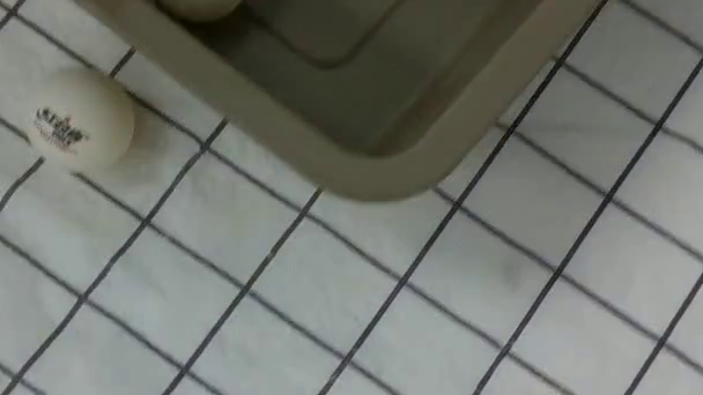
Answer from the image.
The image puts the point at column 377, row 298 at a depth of forty-one centimetres.
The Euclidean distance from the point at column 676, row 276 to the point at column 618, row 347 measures four centimetres.
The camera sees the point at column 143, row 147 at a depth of forty-one centimetres.
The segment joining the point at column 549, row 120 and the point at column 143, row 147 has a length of sixteen centimetres.
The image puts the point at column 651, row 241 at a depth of forty-three centimetres.
